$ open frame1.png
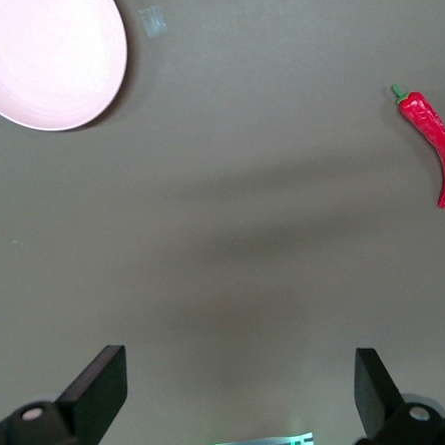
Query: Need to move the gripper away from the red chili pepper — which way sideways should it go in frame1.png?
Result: Left
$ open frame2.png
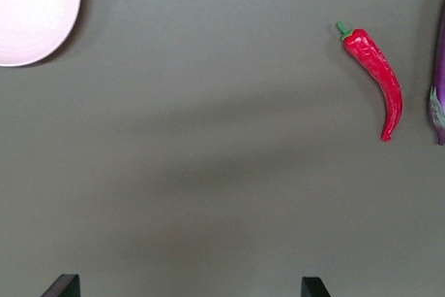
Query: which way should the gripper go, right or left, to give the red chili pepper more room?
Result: Left
